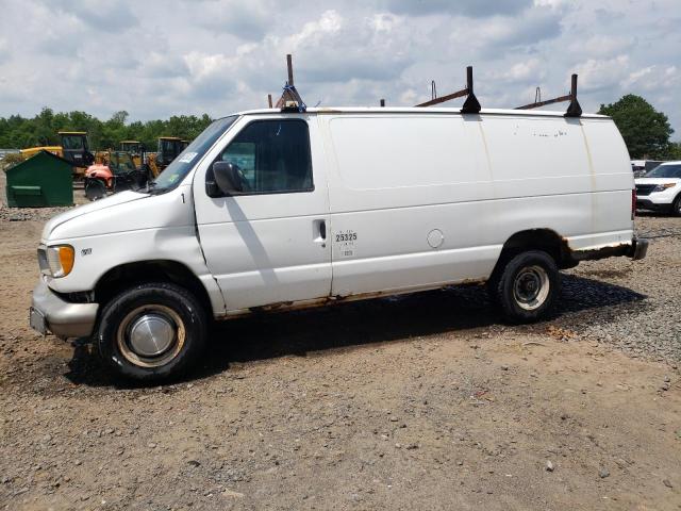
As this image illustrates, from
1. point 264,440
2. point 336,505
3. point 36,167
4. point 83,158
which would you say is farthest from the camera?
point 83,158

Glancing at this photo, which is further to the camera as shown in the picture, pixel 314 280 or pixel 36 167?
pixel 36 167

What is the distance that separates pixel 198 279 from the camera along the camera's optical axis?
186 inches

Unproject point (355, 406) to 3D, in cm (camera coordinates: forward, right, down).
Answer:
(420, 12, 113)

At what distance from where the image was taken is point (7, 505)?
3072 mm

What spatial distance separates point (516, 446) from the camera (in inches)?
142

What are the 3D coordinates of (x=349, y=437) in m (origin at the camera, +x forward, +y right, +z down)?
(3.74, 0.06, 1.22)

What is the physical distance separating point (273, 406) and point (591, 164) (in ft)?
14.1

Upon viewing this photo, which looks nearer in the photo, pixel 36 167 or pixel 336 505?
pixel 336 505

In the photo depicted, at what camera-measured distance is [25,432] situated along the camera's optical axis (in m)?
3.87

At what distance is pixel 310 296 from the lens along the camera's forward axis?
509 cm

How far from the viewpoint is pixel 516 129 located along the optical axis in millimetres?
5805

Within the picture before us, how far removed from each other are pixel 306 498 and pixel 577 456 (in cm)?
173

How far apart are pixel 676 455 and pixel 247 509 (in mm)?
2688

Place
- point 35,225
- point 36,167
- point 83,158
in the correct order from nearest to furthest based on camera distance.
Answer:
point 35,225
point 36,167
point 83,158

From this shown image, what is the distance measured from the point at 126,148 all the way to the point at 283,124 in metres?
34.7

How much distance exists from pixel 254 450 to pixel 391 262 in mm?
2318

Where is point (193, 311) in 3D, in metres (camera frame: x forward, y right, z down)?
(4.64, -1.23, 0.46)

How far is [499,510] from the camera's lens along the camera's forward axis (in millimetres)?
2994

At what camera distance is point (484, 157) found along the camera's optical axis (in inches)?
221

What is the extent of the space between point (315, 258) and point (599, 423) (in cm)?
258

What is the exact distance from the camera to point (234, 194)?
4.68 meters

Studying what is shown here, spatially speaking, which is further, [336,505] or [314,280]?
[314,280]
